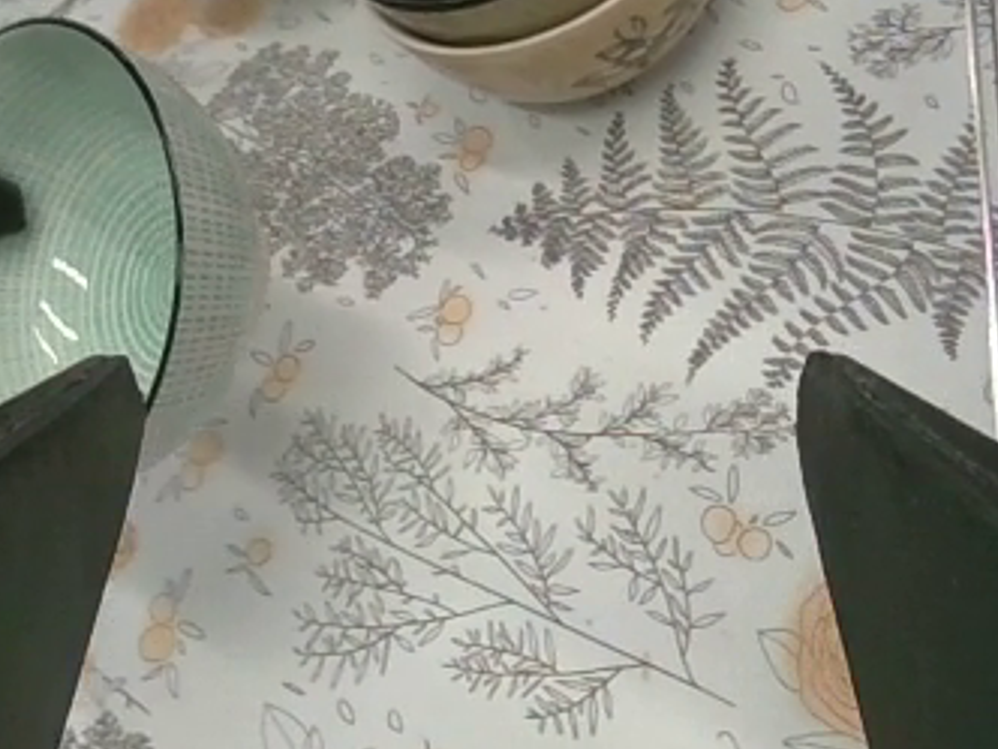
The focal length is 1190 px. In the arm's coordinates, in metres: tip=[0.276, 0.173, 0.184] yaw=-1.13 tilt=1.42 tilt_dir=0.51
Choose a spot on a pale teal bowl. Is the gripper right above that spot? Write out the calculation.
Pale teal bowl: pixel (130, 263)
Going straight down, the gripper lands at: (771, 640)
Gap right in the image ≈ -0.137 m
Gap up in the image ≈ 0.091 m
Image right, in the arm's axes = (cos(yaw), sin(yaw)) = (cos(-1.13), sin(-1.13)) = (0.427, -0.904)
Image up, in the arm's axes = (-sin(yaw), cos(yaw)) = (0.904, 0.427)
Move = gap right · image right + gap up · image up = -0.137 · (0.427, -0.904) + 0.091 · (0.904, 0.427) = (0.024, 0.163) m
New position = tip + move = (0.276, 0.173) + (0.024, 0.163) = (0.300, 0.336) m
Length of the move = √(0.024² + 0.163²) = 0.165 m
Lined up (within 0.02 m)? 0.165 ≥ 0.02, so no
